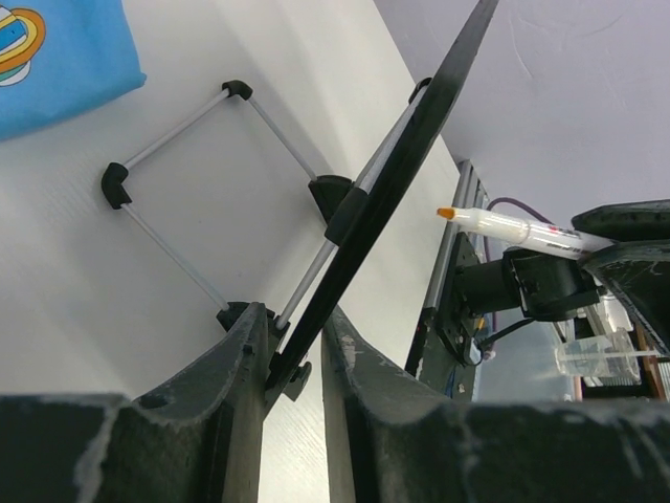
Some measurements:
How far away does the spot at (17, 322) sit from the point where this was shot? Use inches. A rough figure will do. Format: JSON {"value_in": 7}
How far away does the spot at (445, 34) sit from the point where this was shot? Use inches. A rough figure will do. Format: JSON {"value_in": 28}
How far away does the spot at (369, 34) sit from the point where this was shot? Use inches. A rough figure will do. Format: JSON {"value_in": 23}
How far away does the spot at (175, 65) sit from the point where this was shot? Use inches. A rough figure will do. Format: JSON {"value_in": 12}
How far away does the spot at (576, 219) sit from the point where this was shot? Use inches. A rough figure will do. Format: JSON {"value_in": 7}
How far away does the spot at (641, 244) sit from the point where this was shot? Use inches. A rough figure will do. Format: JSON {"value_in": 6}
